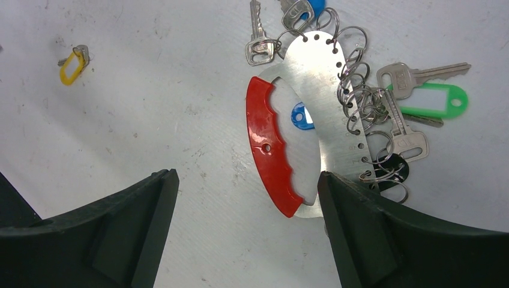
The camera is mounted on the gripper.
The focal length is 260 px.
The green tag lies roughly 5 in from the fingertips.
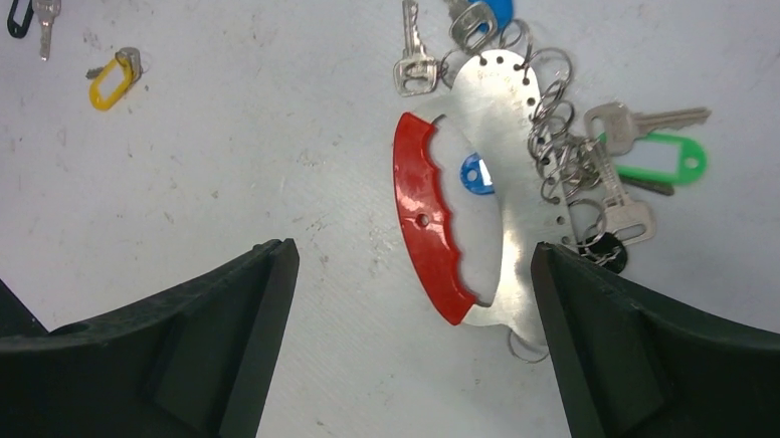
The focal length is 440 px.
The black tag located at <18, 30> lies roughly 16 in from the fingertips.
